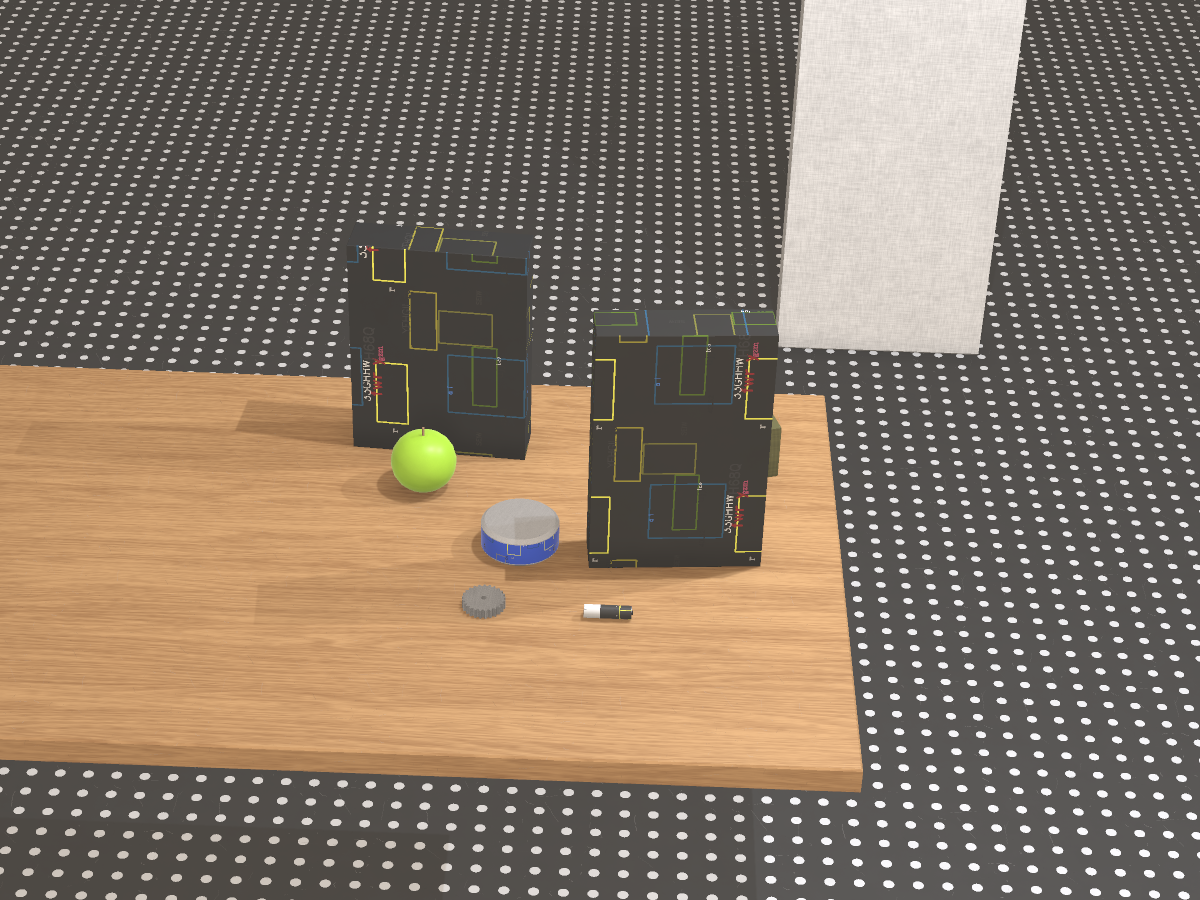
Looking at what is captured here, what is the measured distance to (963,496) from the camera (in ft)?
13.03

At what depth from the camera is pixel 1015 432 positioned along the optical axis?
414.2cm

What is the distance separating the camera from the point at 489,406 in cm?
266.1

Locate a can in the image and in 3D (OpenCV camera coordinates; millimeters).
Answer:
(520, 532), at (-85, 88, 2518)

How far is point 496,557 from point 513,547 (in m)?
0.03

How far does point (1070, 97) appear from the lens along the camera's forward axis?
5317 millimetres

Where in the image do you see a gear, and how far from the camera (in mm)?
(483, 601), 2455 mm

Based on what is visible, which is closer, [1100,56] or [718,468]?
[718,468]

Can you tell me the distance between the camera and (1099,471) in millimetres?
4046

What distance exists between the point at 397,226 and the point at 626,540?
0.44 meters

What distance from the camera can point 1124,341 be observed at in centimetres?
441.6

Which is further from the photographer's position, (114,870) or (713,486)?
(114,870)

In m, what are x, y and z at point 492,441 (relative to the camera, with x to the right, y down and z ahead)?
(-0.123, -0.010, 2.686)

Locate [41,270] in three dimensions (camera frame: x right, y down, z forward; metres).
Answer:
(-1.075, -0.346, 4.525)

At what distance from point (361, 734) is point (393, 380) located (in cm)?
51.0

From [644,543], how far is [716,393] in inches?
7.89

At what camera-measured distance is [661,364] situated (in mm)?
2389

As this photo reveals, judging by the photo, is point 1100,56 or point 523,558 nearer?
point 523,558

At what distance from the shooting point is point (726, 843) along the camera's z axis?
324.6cm
